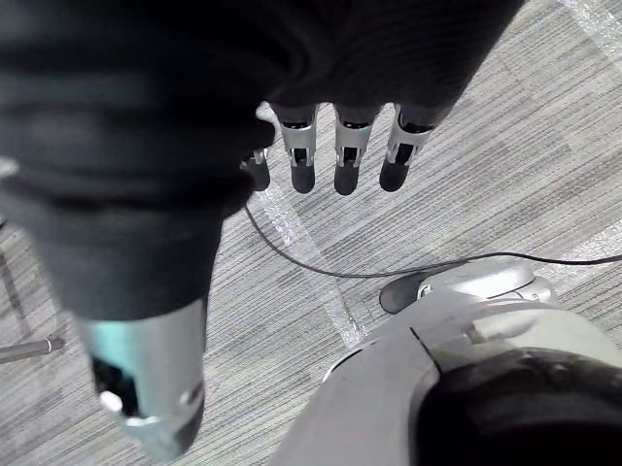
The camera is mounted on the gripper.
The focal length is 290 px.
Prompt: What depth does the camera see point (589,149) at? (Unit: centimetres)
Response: 48.6 centimetres

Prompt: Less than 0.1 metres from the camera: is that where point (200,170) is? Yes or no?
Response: Yes

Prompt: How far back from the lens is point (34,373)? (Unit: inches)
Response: 30.8 inches

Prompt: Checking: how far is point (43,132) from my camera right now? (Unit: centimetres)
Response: 4.2 centimetres

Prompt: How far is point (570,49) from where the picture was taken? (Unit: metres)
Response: 0.498 metres

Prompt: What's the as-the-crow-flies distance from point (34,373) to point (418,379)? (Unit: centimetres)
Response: 106.1 centimetres

